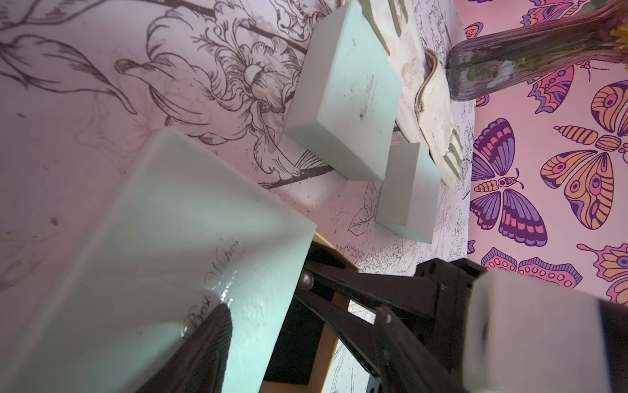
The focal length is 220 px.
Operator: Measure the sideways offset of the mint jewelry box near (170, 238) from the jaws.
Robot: 1.9 in to the left
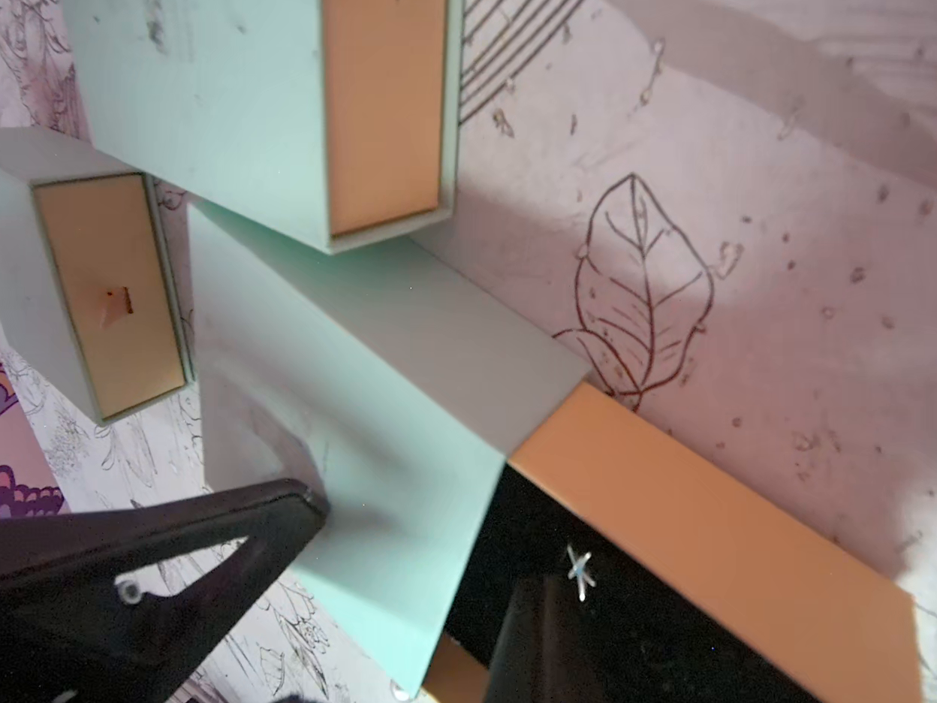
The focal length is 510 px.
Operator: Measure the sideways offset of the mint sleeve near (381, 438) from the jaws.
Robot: 1.3 in to the left
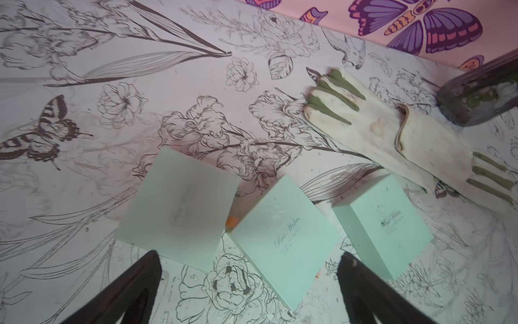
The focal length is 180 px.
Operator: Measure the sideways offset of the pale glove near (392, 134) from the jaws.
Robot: 10.1 in to the right
